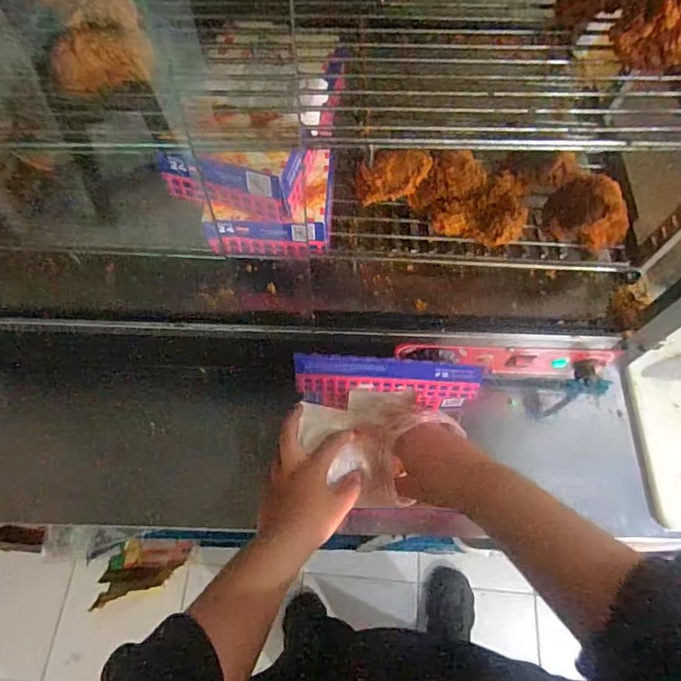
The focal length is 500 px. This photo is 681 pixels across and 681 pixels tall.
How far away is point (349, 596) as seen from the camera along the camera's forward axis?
1.246 meters

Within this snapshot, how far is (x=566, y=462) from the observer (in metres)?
0.636

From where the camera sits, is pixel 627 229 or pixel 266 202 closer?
pixel 266 202

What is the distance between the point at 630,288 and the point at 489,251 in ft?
0.484

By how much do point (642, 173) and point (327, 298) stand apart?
38.4cm

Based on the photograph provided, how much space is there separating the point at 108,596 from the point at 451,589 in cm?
80.3

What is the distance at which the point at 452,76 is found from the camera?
49.9cm

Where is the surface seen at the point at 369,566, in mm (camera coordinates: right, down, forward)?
(75, 588, 1279)

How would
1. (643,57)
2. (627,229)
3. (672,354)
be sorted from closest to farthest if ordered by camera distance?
(643,57) < (627,229) < (672,354)

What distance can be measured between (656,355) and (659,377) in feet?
0.090

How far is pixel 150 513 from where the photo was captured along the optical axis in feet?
2.249

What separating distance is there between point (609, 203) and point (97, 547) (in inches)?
29.65

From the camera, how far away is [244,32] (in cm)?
46.9

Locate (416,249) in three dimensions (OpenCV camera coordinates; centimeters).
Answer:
(8.2, -9.8, 54.1)

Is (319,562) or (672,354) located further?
(319,562)

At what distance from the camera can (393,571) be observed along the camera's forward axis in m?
1.274

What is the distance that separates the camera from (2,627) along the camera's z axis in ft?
4.301

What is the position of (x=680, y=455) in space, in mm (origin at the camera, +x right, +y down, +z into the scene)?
(388, 132, 573)

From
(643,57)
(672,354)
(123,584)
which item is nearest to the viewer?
(643,57)

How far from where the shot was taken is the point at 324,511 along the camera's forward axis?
0.484m

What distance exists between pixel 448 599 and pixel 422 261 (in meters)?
1.035

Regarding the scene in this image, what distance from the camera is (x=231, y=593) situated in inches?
16.78

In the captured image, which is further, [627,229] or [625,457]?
[625,457]
